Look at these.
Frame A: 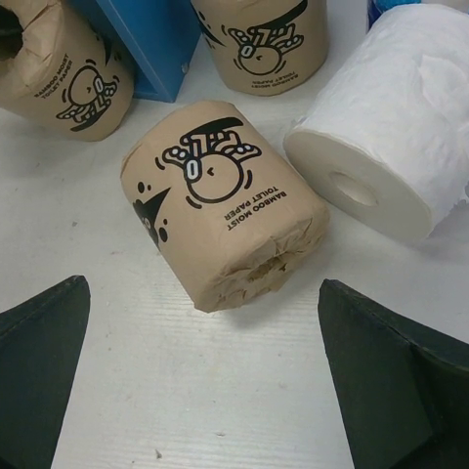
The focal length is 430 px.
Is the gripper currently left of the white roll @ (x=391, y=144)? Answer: yes
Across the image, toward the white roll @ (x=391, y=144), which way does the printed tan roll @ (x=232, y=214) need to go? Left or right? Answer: right
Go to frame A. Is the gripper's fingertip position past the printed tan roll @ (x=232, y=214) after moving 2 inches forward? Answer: no
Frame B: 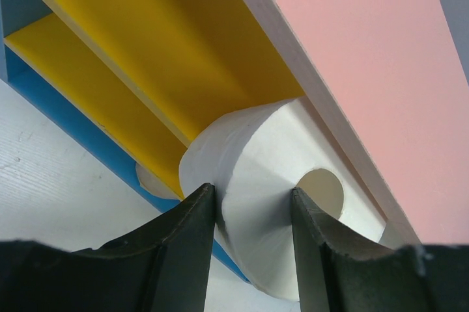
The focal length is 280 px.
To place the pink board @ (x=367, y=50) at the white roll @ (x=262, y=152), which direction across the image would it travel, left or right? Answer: left
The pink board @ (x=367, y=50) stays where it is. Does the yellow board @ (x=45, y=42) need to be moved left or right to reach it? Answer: right
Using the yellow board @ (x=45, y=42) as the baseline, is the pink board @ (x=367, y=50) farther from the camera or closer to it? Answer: closer
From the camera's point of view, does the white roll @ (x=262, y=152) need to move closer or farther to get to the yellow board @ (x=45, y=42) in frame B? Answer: farther
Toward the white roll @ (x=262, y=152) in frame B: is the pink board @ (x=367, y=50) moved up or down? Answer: down
